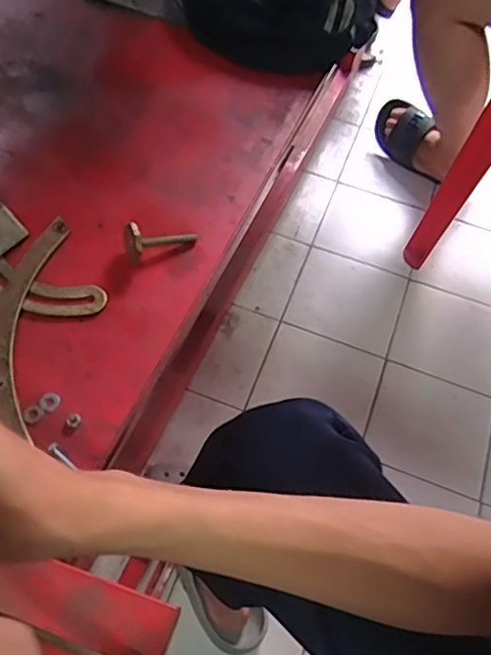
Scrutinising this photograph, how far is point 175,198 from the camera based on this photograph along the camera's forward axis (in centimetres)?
56.9

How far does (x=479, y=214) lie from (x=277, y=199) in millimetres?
590

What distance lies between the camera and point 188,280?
1.647 feet

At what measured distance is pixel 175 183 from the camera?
58.2cm

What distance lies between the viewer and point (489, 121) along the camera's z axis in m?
1.028

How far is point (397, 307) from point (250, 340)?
11.98 inches

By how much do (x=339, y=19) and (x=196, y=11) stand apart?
0.548 ft

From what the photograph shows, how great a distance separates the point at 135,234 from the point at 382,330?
0.728m

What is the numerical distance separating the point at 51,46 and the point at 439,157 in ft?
2.866

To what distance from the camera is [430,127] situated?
4.288ft

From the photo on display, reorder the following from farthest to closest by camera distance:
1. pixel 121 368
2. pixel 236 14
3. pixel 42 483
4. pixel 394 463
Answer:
pixel 394 463, pixel 236 14, pixel 121 368, pixel 42 483

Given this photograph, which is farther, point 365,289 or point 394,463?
point 365,289

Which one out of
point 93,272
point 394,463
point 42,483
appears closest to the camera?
point 42,483

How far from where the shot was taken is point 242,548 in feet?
0.907

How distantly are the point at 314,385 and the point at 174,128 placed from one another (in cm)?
55.2

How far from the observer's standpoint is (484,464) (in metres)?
0.985

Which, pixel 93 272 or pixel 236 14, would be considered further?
pixel 236 14

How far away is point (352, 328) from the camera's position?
3.676ft

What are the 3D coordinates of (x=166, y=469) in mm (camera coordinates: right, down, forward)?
(-120, 216, 872)

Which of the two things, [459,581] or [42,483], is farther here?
[459,581]

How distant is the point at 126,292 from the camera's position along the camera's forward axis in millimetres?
495

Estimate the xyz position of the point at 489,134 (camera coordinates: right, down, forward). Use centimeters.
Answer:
(39.8, -31.1, 103.6)

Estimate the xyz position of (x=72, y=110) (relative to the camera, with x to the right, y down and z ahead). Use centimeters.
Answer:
(-18.1, -22.2, 62.6)
